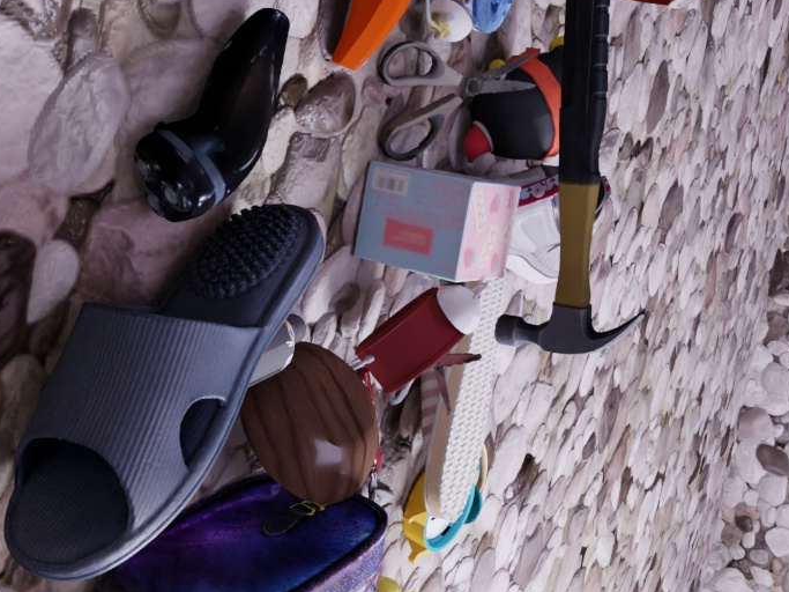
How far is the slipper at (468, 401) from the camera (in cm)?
98.9
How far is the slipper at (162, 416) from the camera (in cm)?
57.4
